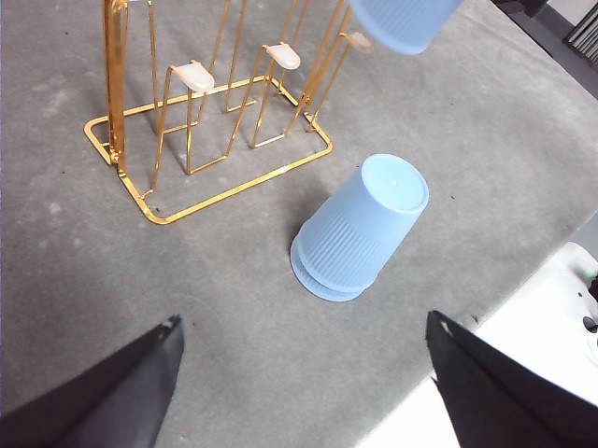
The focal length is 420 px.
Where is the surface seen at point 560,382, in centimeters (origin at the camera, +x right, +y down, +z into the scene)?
(25.6, 15.9, 43.0)

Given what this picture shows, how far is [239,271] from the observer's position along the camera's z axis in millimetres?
377

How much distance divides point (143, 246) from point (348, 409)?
0.216m

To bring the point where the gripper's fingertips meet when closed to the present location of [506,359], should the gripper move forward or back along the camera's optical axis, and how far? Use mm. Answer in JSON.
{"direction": "back", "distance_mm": 31}

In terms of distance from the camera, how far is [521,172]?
60.6 cm

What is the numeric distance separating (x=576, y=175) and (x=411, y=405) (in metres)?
0.491

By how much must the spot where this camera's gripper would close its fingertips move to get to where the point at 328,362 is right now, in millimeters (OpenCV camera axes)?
(18, 88, 237)

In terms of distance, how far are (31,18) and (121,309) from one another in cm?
34.0

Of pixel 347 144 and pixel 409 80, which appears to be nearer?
pixel 347 144

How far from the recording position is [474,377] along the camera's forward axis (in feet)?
0.303

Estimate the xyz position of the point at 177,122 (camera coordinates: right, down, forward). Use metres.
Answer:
(-0.133, -0.105, 0.439)

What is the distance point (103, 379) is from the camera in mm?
87

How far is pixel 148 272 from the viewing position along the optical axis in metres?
0.348

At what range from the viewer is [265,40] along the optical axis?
1.847 feet

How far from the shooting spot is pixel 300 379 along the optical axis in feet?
1.131

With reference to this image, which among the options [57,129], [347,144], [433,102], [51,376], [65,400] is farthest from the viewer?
[433,102]

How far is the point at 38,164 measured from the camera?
36.3 cm

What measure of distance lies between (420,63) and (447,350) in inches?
25.51

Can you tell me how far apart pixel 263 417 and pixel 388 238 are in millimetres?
165

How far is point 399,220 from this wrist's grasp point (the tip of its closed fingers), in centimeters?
20.0

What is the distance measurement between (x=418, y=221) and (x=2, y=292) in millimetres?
393

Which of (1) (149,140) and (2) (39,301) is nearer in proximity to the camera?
(2) (39,301)

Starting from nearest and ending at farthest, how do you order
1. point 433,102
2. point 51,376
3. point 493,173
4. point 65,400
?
point 65,400, point 51,376, point 493,173, point 433,102

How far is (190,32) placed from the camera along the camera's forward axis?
519 millimetres

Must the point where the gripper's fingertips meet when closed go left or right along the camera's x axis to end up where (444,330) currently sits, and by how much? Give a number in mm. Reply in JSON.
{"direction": "right", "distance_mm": 34}

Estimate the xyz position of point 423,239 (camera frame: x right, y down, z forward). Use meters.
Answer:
(0.131, 0.017, 0.474)
